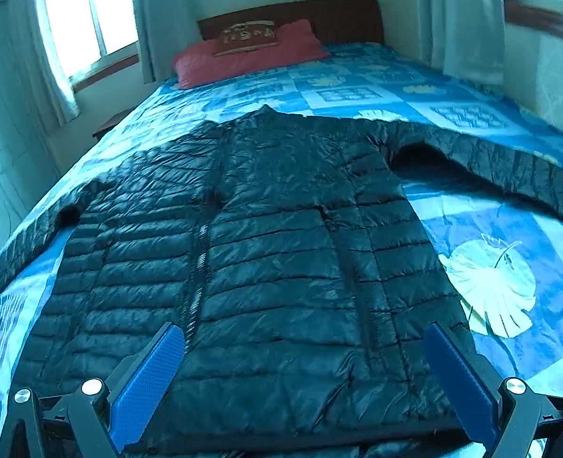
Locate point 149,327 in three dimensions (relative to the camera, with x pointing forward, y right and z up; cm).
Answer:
(25.9, -13.3, -9.5)

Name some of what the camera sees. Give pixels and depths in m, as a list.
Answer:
- black quilted puffer jacket (277, 278): 0.277 m
- red pillow (253, 56): 1.296 m
- blue patterned cover (541, 269): 0.225 m

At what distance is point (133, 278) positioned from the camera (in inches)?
12.49

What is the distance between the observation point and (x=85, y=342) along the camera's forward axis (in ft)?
0.822

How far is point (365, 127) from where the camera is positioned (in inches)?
20.03

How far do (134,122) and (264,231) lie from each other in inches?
39.34

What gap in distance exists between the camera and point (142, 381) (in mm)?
76

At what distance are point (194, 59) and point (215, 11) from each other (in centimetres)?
45.6

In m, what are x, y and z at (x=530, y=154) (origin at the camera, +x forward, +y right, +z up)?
(0.375, 0.447, 0.146)

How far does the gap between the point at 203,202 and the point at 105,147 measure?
698 millimetres

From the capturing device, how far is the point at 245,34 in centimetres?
129.3

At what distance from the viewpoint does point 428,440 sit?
13.1 centimetres

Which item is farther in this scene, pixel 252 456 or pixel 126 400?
pixel 252 456

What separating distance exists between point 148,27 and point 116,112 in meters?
0.689

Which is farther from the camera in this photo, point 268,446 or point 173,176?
point 173,176

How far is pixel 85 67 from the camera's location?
65.35 inches

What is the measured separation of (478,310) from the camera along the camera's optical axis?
21.5cm

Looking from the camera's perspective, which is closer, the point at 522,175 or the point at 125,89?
the point at 522,175
